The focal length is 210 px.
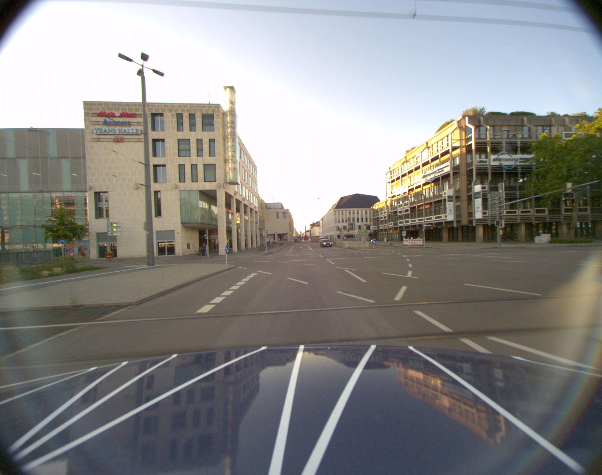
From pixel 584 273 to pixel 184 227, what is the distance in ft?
115

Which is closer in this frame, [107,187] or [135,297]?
[135,297]

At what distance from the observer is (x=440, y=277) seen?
322 inches

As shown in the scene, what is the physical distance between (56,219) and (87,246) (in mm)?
5128

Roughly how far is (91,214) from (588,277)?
4346cm

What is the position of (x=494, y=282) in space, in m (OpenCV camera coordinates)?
(6.44, 1.43, 7.09)

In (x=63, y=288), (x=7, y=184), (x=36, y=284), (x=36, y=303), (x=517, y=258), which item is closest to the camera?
(x=36, y=303)

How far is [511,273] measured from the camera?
8.34 meters

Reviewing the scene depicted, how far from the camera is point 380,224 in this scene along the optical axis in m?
67.7

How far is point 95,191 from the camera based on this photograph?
92.0 ft

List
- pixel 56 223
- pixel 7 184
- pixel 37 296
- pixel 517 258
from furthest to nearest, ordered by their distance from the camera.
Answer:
pixel 7 184 > pixel 56 223 > pixel 517 258 > pixel 37 296

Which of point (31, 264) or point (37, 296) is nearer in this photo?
point (37, 296)

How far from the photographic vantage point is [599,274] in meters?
7.69

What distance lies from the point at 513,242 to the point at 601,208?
18.5 meters

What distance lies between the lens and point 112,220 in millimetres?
28259

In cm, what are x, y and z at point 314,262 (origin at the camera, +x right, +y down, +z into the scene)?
(90, 171, 1591)

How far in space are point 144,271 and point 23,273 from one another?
5322 mm

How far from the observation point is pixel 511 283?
6.84 meters

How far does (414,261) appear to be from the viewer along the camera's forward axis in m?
13.4

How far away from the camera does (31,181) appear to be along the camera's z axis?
27659 millimetres

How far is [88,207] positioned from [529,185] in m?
58.9

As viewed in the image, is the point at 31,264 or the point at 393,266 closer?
the point at 393,266

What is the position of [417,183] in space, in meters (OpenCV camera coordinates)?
(23.81, -11.63, 43.67)
